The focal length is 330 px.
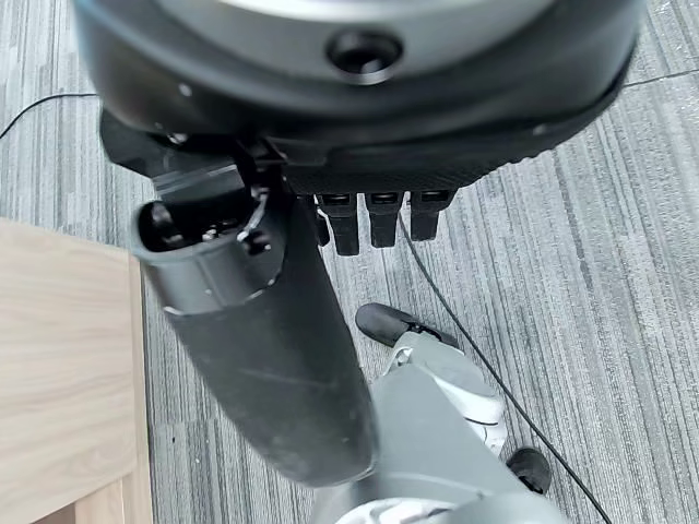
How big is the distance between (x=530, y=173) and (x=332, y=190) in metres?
0.590

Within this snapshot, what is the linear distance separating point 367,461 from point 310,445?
2.3cm

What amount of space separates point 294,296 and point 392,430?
0.098 m

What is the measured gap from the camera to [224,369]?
6.2 centimetres

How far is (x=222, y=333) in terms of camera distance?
0.057m

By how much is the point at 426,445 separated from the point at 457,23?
13.1 cm

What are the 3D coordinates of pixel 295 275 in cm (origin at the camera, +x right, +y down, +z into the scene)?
(-1.0, 0.0, 6.0)

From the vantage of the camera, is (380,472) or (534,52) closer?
(534,52)

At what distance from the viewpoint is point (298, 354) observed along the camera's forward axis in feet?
0.213

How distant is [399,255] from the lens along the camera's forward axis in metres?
0.581

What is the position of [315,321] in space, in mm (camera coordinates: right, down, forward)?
(-7, 10, 66)

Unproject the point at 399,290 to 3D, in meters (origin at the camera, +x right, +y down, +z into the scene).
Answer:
(0.087, 0.031, 0.574)

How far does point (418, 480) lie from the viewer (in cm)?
10.9

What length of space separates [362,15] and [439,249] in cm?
54.6

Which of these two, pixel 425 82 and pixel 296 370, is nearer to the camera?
pixel 425 82

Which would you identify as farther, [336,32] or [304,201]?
[304,201]

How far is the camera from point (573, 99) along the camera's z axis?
0.051 m

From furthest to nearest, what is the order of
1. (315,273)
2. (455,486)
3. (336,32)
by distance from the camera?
(455,486) → (315,273) → (336,32)

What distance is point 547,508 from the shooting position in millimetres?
95

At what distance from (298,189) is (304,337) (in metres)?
0.032

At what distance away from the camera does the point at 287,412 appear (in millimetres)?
71

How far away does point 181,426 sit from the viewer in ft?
1.891

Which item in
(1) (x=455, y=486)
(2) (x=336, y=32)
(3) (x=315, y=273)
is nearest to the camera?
(2) (x=336, y=32)
